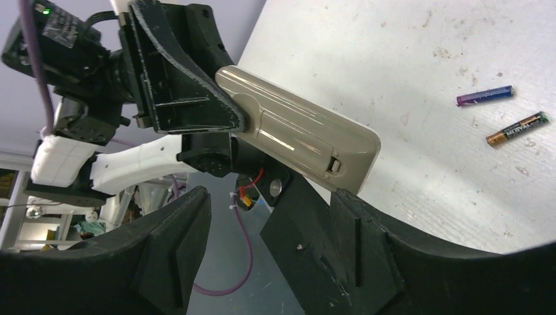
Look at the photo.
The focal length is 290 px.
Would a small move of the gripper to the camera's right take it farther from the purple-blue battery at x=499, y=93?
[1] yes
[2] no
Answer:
[2]
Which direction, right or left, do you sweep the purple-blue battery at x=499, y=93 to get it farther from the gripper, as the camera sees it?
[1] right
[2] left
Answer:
[1]
